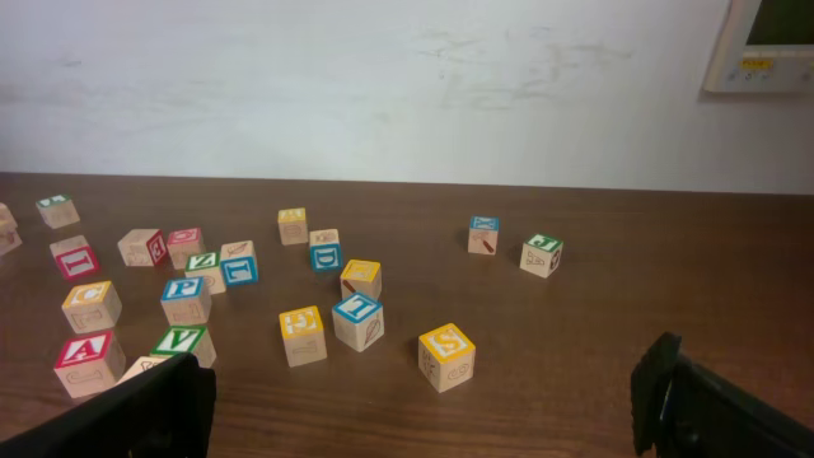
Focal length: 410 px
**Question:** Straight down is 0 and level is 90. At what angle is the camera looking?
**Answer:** 61 deg.

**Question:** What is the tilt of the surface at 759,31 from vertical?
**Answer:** 0 deg.

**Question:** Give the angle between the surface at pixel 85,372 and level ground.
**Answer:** 88 deg.

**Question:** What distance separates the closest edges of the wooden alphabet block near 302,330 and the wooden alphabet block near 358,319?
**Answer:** 0.01m.

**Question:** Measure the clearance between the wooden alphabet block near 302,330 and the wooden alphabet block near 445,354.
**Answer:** 0.07m.

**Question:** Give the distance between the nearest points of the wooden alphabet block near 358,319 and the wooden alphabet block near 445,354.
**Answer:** 0.05m.

